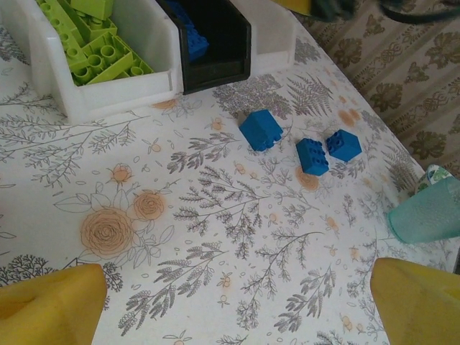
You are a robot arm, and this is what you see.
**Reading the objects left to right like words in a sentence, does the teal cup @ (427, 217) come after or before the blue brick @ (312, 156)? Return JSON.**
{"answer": "after"}

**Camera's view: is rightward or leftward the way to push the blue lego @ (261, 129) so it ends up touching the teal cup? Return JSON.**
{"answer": "rightward"}

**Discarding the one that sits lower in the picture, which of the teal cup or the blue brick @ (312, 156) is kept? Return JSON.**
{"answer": "the blue brick"}

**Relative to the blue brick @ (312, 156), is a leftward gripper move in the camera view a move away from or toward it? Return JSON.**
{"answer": "away from"}

